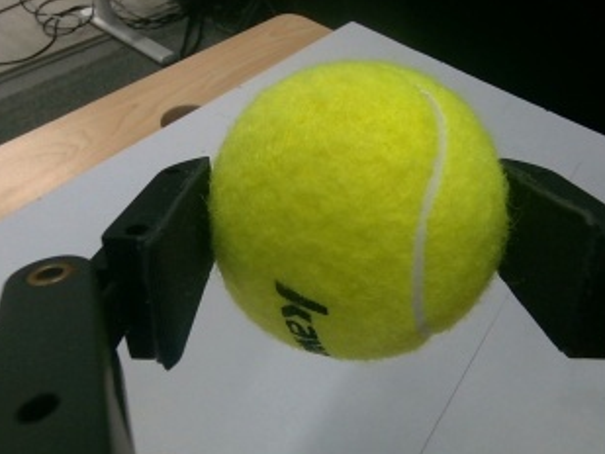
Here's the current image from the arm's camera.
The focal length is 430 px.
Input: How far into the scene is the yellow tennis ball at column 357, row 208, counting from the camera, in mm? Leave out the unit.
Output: 78
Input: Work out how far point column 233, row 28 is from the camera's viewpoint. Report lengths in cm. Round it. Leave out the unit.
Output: 180
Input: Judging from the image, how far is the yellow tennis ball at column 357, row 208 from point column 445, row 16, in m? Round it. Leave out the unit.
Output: 1.26
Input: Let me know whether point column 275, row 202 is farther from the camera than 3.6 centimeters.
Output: yes
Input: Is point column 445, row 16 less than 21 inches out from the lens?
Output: no
